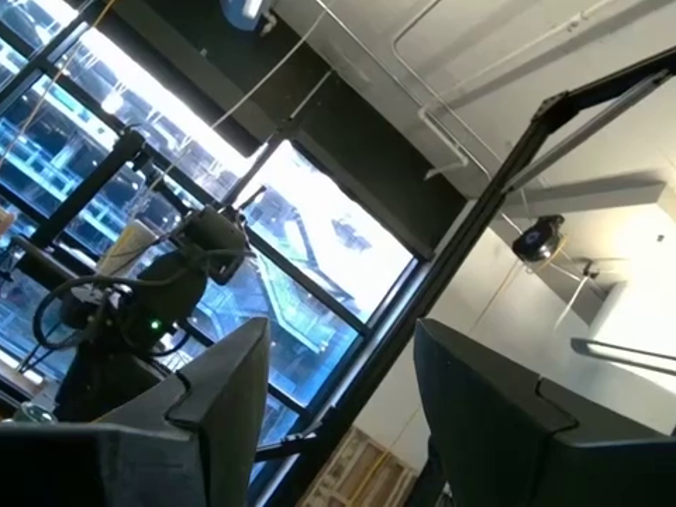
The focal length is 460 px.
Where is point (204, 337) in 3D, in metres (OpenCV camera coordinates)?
(-1.047, 0.657, 3.488)

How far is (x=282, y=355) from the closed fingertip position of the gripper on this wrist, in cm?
366.7

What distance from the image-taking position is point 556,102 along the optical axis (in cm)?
91.0

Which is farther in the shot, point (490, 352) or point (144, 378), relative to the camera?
point (144, 378)

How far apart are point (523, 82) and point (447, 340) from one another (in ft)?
9.937

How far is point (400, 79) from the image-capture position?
337.4 cm

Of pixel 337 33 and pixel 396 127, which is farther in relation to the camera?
pixel 396 127

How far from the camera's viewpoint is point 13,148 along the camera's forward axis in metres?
3.072

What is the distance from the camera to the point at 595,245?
312.1cm

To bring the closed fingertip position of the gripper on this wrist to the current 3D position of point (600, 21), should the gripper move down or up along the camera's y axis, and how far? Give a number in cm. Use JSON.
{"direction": "up", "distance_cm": 108.9}

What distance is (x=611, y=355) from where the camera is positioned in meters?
2.997

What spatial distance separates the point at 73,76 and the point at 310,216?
2067mm

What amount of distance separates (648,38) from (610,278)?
1.683 metres

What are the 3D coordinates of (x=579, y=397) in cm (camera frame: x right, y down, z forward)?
(3.6, 2.1, 7.0)

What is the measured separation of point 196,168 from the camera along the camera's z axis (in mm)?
3430

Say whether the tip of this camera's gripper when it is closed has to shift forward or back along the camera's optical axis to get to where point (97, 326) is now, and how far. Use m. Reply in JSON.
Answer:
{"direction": "forward", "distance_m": 0.324}

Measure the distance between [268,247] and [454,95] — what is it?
1.765 metres

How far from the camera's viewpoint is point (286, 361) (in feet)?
12.024

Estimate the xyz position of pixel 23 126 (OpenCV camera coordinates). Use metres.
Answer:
(-2.274, -0.922, 3.089)

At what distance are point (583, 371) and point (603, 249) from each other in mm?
845

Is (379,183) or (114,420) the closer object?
(114,420)

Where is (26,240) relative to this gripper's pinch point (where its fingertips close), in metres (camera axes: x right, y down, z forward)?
(-0.795, -0.054, 0.979)

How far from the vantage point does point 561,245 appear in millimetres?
3037

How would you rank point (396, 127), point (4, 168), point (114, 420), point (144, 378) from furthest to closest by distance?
point (396, 127) → point (4, 168) → point (144, 378) → point (114, 420)

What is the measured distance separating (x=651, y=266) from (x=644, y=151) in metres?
0.808

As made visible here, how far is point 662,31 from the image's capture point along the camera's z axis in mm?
2096

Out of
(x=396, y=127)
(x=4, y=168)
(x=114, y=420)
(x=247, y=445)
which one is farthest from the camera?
(x=396, y=127)
